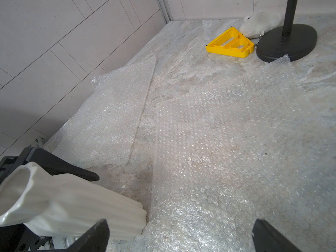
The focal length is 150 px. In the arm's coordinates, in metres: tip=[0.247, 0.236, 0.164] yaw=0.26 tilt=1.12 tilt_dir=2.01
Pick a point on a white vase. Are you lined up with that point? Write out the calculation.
White vase: pixel (66, 207)
Going straight down, the gripper lands at: (219, 242)
Error right in the image ≈ -0.129 m
Error up in the image ≈ 0.022 m
Image right, in the arm's axes = (cos(yaw), sin(yaw)) = (cos(0.26), sin(0.26)) = (0.966, 0.257)
Image up, in the arm's axes = (-sin(yaw), cos(yaw)) = (-0.257, 0.966)
Move = error right · image right + error up · image up = -0.129 · (0.966, 0.257) + 0.022 · (-0.257, 0.966) = (-0.130, -0.012) m
Goal = tip + move = (0.247, 0.236) + (-0.130, -0.012) = (0.117, 0.224) m
Distance to move = √((-0.130)² + (-0.012)²) = 0.131 m
Lined up (within 0.02 m)? 0.131 ≥ 0.02, so no
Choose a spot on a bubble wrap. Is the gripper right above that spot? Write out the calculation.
Bubble wrap: pixel (228, 138)
Going straight down, the gripper lands at: (219, 242)
Error right in the image ≈ 0.040 m
Error up in the image ≈ 0.155 m
Image right, in the arm's axes = (cos(yaw), sin(yaw)) = (cos(0.26), sin(0.26)) = (0.966, 0.257)
Image up, in the arm's axes = (-sin(yaw), cos(yaw)) = (-0.257, 0.966)
Move = error right · image right + error up · image up = 0.040 · (0.966, 0.257) + 0.155 · (-0.257, 0.966) = (-0.001, 0.160) m
Goal = tip + move = (0.247, 0.236) + (-0.001, 0.160) = (0.246, 0.396) m
Distance to move = √((-0.001)² + 0.160²) = 0.160 m
Lined up (within 0.02 m)? 0.160 ≥ 0.02, so no
